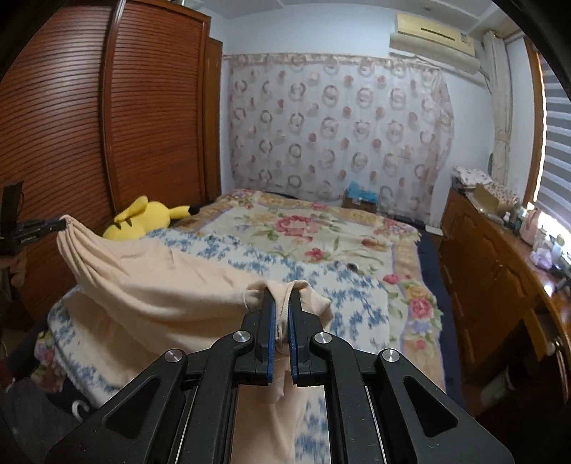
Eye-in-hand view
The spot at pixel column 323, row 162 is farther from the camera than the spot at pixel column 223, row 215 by 0.77 m.
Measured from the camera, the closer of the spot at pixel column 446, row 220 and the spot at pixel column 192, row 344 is the spot at pixel column 192, row 344.
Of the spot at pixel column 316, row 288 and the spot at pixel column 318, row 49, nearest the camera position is the spot at pixel column 316, row 288.
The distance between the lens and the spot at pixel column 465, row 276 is 1.15 m.
